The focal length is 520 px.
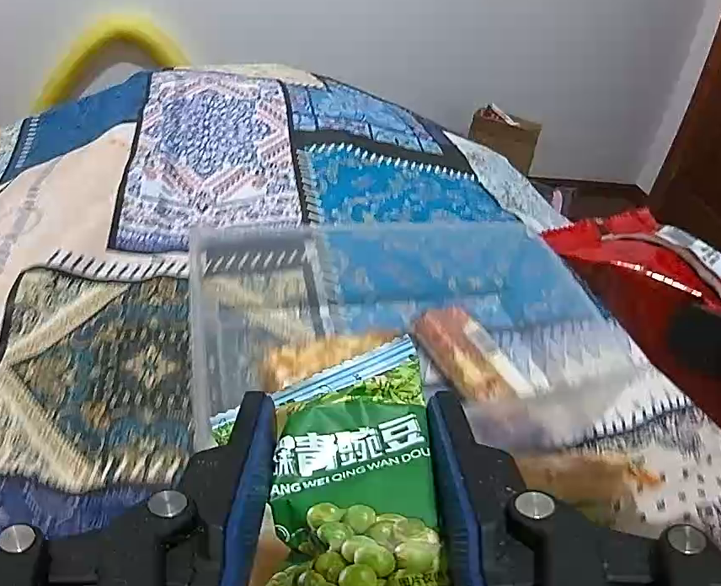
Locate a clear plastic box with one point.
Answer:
(396, 311)

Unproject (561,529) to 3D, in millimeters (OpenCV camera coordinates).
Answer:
(31, 37, 71)

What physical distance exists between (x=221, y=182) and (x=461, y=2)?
1234 mm

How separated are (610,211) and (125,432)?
2.169 metres

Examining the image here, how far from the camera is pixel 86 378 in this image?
312mm

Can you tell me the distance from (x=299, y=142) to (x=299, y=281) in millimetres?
202

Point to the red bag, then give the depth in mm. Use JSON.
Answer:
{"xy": [647, 286], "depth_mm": 139}

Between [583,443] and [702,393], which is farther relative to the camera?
[583,443]

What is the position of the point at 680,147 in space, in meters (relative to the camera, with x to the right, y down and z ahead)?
(1.388, -0.618, 1.873)

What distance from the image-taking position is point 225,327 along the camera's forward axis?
1.178 ft

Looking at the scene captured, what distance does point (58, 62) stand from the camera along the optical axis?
1105 mm

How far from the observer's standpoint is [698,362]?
12.6cm

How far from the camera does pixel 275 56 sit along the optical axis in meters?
1.314

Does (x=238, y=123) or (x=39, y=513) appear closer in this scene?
(x=39, y=513)

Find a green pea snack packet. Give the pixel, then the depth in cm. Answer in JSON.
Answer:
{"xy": [357, 514], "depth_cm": 9.9}

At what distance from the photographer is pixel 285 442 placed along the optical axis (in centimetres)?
11.9

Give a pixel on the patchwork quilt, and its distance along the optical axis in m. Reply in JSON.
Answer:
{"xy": [218, 151], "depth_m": 0.500}

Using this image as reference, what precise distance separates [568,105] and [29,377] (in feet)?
6.262

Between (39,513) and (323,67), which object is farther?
(323,67)

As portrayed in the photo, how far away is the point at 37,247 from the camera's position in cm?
36.8

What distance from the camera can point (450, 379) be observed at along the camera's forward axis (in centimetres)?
34.1
